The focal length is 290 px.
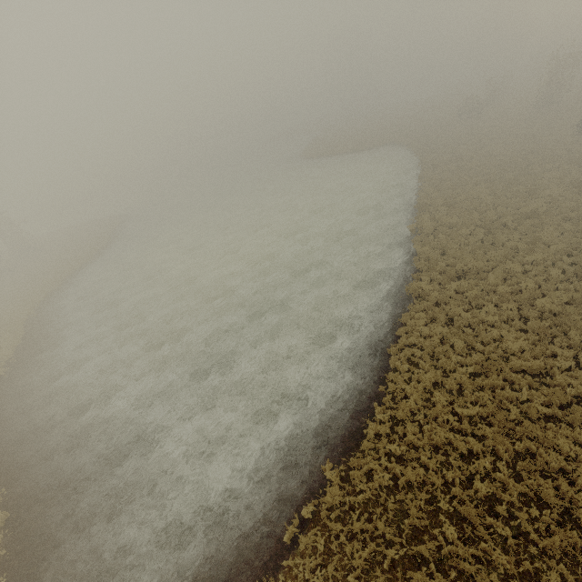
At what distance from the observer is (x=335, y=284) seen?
19.9m

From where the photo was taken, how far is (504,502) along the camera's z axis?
28.1 feet

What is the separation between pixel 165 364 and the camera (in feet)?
58.0

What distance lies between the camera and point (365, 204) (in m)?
29.4

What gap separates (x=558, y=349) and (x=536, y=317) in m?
2.29

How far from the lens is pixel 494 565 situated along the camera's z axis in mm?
7605

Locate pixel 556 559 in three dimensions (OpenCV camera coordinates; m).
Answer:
(6.78, 6.87, 7.44)

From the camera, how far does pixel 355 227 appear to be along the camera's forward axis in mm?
25828

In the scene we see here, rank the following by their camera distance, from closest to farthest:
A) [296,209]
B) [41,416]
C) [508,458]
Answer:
[508,458], [41,416], [296,209]

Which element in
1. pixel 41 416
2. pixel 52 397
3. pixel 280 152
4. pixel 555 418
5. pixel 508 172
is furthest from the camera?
pixel 280 152

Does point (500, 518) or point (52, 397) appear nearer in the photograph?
point (500, 518)

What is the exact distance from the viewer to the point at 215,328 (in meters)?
19.3

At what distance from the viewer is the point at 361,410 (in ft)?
39.2

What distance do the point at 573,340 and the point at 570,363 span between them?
1.63 m

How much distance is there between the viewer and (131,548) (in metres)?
10.2

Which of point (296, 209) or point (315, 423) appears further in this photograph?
point (296, 209)

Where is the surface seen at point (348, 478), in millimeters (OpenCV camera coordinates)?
(2001, 6509, 10086)

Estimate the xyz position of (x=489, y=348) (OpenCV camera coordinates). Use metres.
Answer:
(8.40, 2.44, 12.30)

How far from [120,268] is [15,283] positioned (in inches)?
607

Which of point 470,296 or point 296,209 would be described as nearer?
point 470,296

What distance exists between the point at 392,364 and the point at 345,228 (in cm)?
1599
